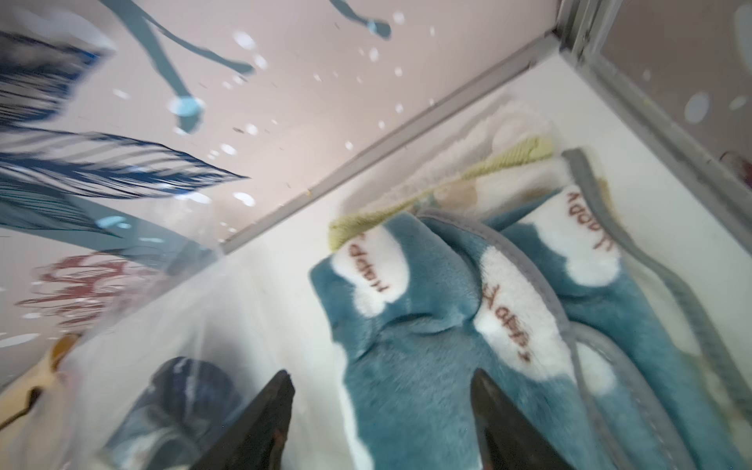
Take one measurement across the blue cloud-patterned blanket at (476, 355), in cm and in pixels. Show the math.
True span ~ 18.2 cm
Edge pixels: (344, 377), (661, 326)
Span in pixels = sqrt((661 - 344)**2 + (377 - 326)**2) = 321 px
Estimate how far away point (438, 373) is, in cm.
15.4
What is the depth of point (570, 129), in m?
0.261
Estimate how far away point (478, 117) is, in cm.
29.8
